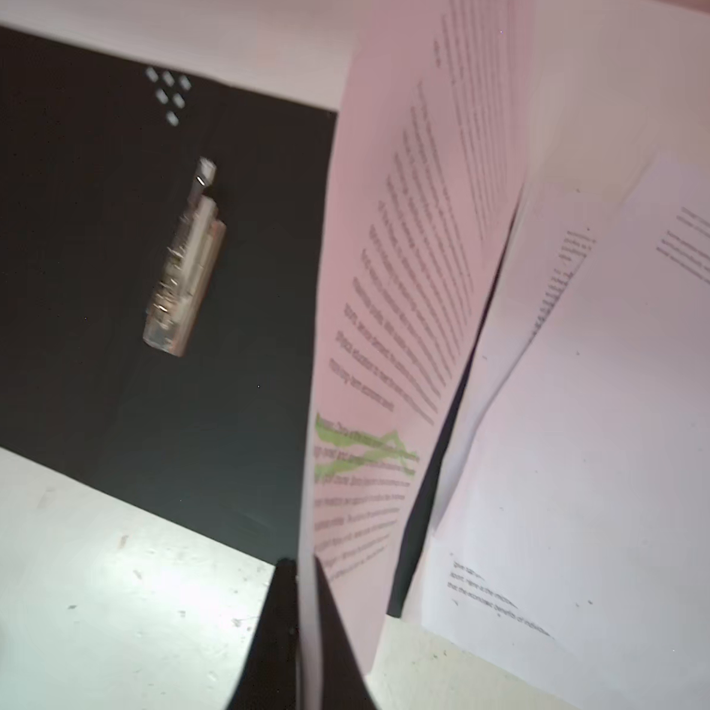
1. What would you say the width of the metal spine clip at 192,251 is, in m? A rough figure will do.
Approx. 0.04 m.
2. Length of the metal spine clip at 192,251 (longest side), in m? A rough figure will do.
Approx. 0.11 m.
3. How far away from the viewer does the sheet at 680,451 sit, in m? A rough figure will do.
Approx. 0.26 m.
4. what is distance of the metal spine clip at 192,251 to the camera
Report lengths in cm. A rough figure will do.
Approx. 30 cm.
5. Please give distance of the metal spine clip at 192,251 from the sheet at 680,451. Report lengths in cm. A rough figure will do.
Approx. 35 cm.
